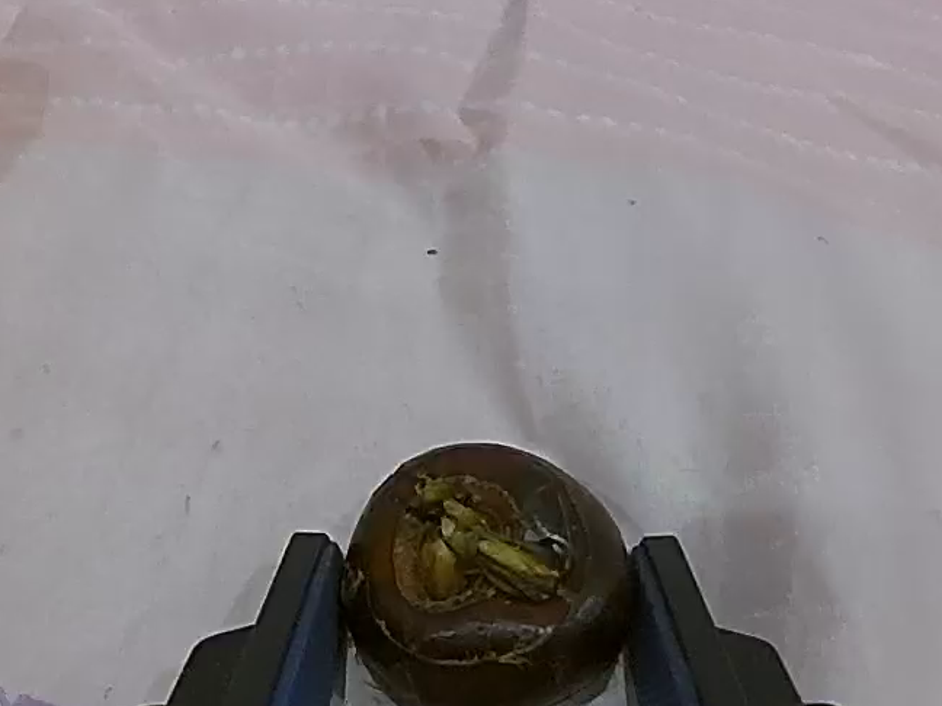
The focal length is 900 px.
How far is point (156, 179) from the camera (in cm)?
17.5
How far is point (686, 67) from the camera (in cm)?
20.2
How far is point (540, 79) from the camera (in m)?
0.195
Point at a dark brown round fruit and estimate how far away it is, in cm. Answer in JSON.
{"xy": [490, 581], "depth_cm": 10.4}
